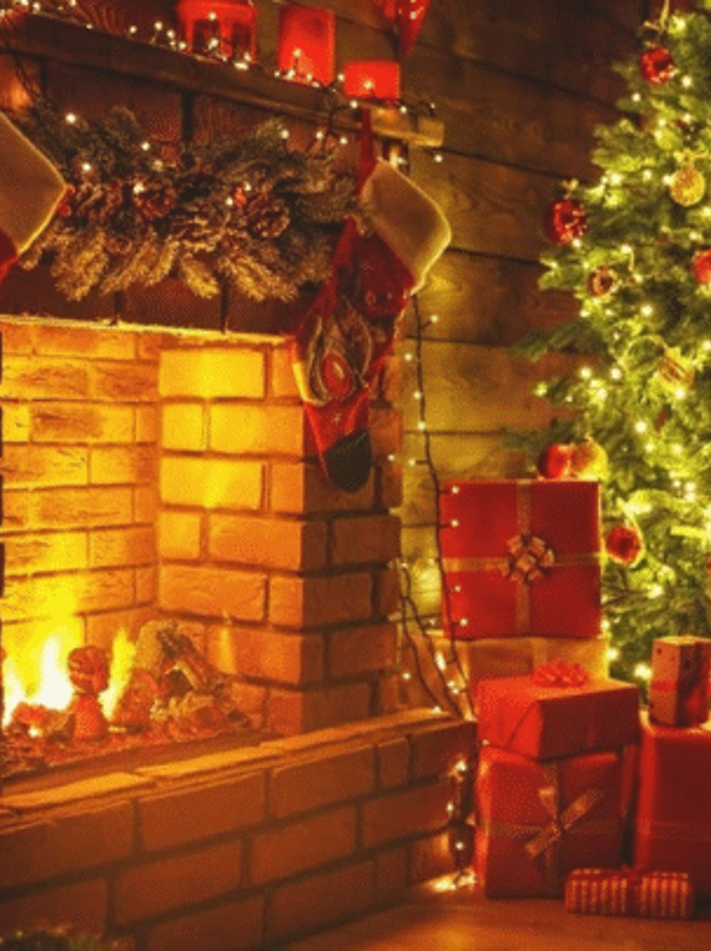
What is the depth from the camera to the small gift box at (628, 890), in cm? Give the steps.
Edge pixels: (564, 889), (694, 897)
Actual size across the line of sight ≈ 26.6 cm
Apparent size = √((694 − 564)² + (897 − 889)²) = 130 px
Focal length ≈ 1550 px
Depth = focal length × actual size ÷ apparent size = 1550 × 26.6 ÷ 130 = 317.2 cm
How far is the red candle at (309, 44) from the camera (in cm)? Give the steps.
Edge pixels: (306, 6), (306, 81)
Actual size across the line of sight ≈ 15.3 cm
Apparent size = 81 − 6 = 75 px
Depth = focal length × actual size ÷ apparent size = 1550 × 15.3 ÷ 75 = 316.2 cm
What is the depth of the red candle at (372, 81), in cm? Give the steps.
Edge pixels: (343, 81), (401, 81)
Actual size across the line of sight ≈ 12.0 cm
Apparent size = 401 − 343 = 58 px
Depth = focal length × actual size ÷ apparent size = 1550 × 12.0 ÷ 58 = 320.7 cm
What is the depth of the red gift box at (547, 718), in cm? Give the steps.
Edge pixels: (477, 718), (638, 718)
Actual size across the line of sight ≈ 34.3 cm
Apparent size = 638 − 477 = 161 px
Depth = focal length × actual size ÷ apparent size = 1550 × 34.3 ÷ 161 = 330.2 cm
